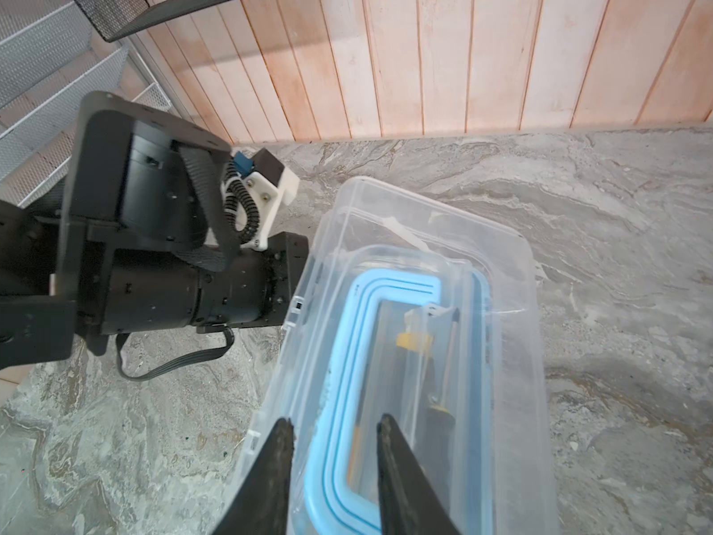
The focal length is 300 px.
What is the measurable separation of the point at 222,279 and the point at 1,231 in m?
0.106

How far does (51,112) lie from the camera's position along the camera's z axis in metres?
0.443

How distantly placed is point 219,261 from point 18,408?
1.718 feet

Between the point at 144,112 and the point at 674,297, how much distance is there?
17.02 inches

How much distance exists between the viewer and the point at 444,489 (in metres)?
0.172

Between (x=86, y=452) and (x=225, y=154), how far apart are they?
1.399ft

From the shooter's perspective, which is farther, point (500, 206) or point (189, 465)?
point (500, 206)

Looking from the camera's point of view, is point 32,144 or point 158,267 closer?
point 158,267

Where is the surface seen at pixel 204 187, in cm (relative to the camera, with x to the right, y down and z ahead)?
(-8.1, -4.0, 15.2)

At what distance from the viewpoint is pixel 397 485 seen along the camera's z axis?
2.75 inches

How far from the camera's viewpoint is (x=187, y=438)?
0.328m

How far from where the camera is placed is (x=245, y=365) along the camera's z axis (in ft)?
1.183

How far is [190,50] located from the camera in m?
0.557

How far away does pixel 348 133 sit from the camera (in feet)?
1.948

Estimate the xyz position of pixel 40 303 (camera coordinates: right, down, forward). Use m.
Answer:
(-0.141, 0.015, 0.120)

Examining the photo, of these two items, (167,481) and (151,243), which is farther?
(167,481)

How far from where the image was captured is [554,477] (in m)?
0.246

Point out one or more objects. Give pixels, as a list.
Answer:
- clear lid (515, 370)
- blue handle (394, 282)
